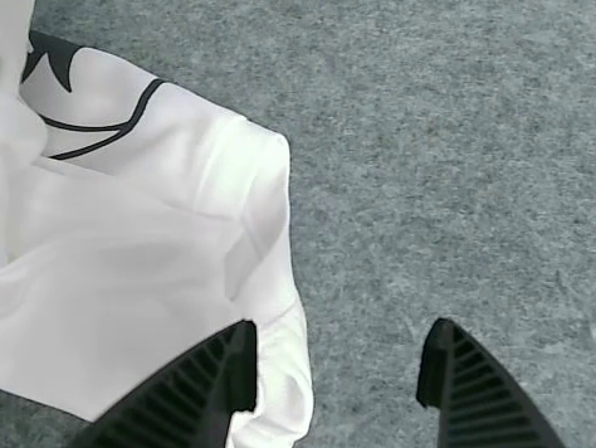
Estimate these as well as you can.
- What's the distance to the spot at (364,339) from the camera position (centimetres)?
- About 20.9 centimetres from the camera.
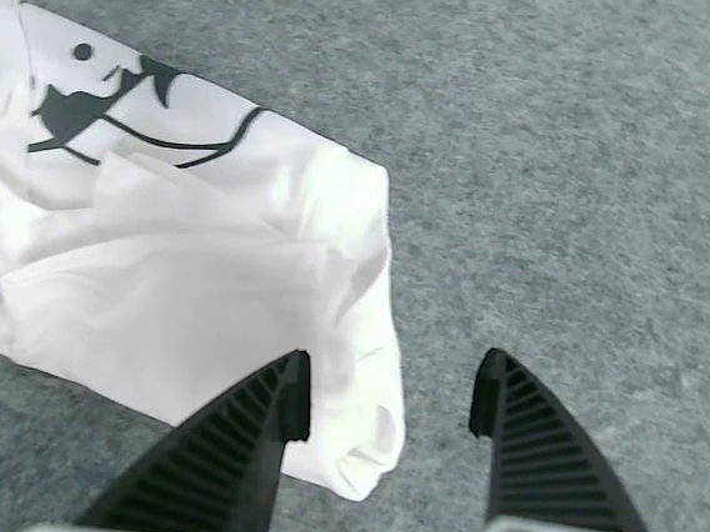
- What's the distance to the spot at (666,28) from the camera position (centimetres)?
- About 25.5 centimetres from the camera.
